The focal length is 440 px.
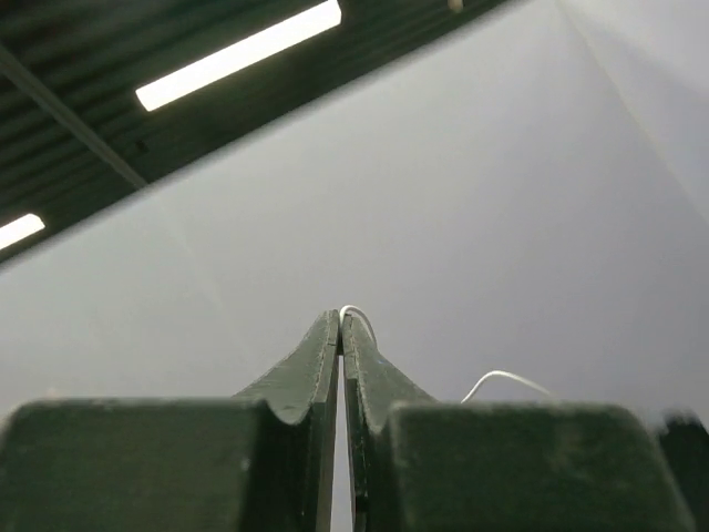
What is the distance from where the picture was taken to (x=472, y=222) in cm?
73.7

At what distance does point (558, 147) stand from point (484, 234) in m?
0.218

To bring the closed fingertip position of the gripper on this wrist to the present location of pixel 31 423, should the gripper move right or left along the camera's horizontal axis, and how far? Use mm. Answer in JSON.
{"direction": "left", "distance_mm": 23}

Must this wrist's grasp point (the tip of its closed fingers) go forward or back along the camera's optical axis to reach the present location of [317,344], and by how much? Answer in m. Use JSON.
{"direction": "back", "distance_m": 0.041}

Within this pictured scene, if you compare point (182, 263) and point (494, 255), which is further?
point (494, 255)

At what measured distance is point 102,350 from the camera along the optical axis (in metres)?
0.657

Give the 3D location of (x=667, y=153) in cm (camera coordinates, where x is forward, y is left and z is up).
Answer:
(76.9, -57.6, 20.8)

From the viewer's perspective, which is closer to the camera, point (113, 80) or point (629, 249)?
point (629, 249)

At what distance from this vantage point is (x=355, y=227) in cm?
71.8

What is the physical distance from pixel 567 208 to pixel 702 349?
13.14 inches

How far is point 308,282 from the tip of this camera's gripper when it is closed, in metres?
0.551

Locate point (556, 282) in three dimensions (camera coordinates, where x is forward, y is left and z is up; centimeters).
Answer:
(73.4, -35.8, -2.0)

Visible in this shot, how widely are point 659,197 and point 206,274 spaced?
2.629ft

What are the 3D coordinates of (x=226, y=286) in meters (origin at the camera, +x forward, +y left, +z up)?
(0.686, 0.188, -0.026)

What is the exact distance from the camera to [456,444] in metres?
0.032

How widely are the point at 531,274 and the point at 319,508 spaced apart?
0.733 metres

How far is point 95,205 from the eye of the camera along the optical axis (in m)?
1.798

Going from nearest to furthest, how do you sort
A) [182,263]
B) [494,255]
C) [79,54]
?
[182,263] → [494,255] → [79,54]

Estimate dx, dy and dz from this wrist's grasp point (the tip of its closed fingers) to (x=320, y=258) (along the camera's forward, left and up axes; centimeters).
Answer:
(55.6, 3.9, 3.6)

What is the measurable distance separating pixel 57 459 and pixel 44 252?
0.777m

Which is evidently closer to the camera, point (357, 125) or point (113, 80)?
point (357, 125)

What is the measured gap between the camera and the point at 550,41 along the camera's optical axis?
2.636ft

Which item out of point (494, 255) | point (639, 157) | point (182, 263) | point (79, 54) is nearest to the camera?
point (182, 263)

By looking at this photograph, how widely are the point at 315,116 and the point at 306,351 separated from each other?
697mm

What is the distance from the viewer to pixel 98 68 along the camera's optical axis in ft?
4.999

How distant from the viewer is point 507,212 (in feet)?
2.445

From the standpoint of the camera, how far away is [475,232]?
735 mm
